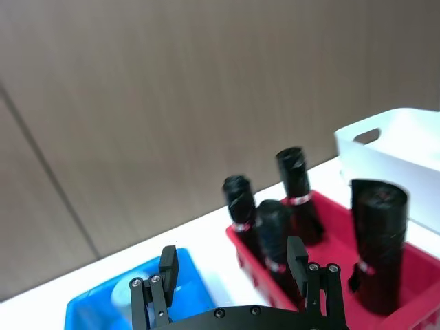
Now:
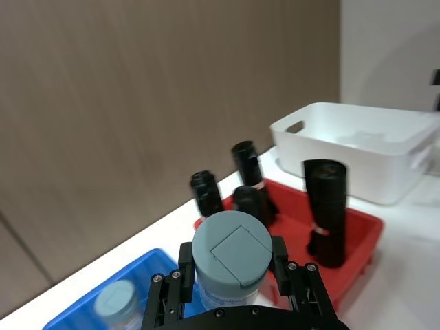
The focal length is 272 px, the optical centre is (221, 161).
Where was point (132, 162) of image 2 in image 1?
[179, 155]
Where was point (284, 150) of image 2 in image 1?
[347, 161]
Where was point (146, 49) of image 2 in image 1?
[203, 43]
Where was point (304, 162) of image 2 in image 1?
[352, 181]
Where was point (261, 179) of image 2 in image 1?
[309, 191]
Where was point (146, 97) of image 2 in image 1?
[199, 92]
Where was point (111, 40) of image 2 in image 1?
[168, 34]
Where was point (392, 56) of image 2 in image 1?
out of view
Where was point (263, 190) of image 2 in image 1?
[308, 204]
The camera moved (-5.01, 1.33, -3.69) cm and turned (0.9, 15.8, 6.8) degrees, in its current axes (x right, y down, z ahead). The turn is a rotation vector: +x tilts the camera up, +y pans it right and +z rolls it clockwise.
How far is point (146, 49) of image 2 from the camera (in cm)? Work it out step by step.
Same point in image 1: (203, 43)
Lens distortion: small
Without the rotation = (203, 43) rotated by (-0.9, -15.8, -6.8) degrees = (110, 48)
Shift in x = 110 − 146 = -36 px
Pixels from centre = 110 − 221 = -111 px
Depth = (focal length × move right − pixels from centre × move ahead) / shift = (272 × (-5.01) − (-111) × (-3.69)) / (-36) = (-1362.72 − 409.59) / (-36) = -1772.31 / (-36) = 49.2 cm
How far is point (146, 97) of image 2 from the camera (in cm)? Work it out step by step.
Same point in image 1: (199, 92)
Lens distortion: small
Without the rotation = (199, 92) rotated by (-0.9, -15.8, -6.8) degrees = (112, 100)
Shift in x = 112 − 146 = -34 px
Pixels from centre = 112 − 221 = -109 px
Depth = (focal length × move right − pixels from centre × move ahead) / shift = (272 × (-5.01) − (-109) × (-3.69)) / (-34) = (-1362.72 − 402.21) / (-34) = -1764.93 / (-34) = 51.9 cm
